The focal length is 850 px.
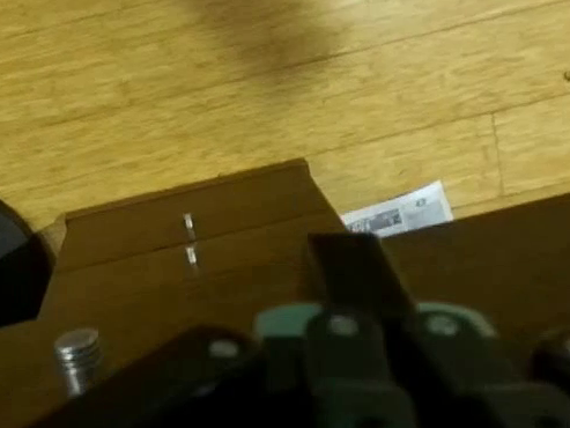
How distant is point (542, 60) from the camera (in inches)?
51.17

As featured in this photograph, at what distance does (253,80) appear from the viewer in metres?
1.24

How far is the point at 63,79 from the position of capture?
1.19 m

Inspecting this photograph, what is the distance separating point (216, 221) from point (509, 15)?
53.9 cm

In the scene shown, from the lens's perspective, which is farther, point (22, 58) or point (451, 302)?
point (22, 58)

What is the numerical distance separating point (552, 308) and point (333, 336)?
0.11m

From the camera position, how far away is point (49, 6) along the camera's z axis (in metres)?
1.16

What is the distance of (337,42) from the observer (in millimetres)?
1241

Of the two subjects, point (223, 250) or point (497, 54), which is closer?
point (223, 250)

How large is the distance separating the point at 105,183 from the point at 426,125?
0.49m

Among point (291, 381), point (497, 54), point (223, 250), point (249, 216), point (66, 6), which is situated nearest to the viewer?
point (291, 381)

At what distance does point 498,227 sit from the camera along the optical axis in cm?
27.3

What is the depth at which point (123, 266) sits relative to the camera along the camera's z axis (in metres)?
0.98

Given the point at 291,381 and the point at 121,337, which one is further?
the point at 121,337

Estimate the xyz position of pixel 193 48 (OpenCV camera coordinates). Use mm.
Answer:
(-132, -239, 1209)

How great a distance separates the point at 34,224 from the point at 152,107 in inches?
10.05

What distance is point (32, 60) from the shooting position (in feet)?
3.86

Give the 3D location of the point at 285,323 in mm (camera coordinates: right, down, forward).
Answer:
(0, 18, 142)

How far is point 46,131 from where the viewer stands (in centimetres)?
121.3

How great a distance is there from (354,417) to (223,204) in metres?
1.05

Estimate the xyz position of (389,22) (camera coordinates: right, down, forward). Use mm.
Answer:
(147, -276, 1245)

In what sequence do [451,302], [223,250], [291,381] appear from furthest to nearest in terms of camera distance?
[223,250] > [451,302] > [291,381]

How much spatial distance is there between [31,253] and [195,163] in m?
0.28
